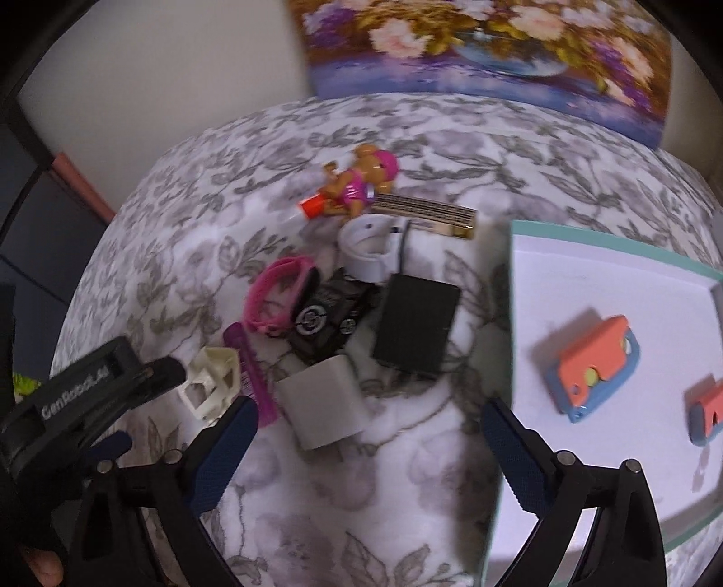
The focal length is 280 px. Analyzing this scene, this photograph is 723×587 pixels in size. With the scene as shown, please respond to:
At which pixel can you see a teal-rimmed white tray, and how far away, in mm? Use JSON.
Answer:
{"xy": [586, 316], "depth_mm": 145}

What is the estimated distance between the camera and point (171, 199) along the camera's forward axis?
0.341 meters

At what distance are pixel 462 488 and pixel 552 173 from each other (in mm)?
280

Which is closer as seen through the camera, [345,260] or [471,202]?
[345,260]

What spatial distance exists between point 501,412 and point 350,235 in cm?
15.2

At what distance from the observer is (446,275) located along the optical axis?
18.3cm

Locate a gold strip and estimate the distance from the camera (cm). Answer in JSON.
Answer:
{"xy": [425, 213], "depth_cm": 19.1}

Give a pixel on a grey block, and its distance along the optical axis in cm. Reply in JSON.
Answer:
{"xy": [322, 406], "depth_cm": 13.8}

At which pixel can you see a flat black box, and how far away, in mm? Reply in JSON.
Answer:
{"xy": [415, 328], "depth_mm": 145}

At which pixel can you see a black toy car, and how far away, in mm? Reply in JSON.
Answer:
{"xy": [325, 316], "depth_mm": 160}

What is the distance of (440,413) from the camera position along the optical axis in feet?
0.490

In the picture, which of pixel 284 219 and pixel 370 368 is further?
pixel 284 219

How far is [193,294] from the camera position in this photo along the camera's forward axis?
0.232m

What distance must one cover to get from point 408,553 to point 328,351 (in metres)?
0.134

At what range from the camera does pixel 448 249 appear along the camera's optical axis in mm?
191

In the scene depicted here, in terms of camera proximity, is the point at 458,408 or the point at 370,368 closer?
the point at 458,408

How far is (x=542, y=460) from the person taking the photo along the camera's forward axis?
2.48 inches

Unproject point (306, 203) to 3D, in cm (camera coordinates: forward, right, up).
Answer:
(21.8, -5.1, 9.7)

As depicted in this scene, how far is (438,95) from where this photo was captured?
0.970 ft

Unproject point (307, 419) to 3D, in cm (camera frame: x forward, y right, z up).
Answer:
(13.8, -3.1, -5.4)

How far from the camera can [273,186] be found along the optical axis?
9.87 inches

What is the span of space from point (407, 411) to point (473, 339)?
59mm

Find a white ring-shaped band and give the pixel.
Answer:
(368, 251)
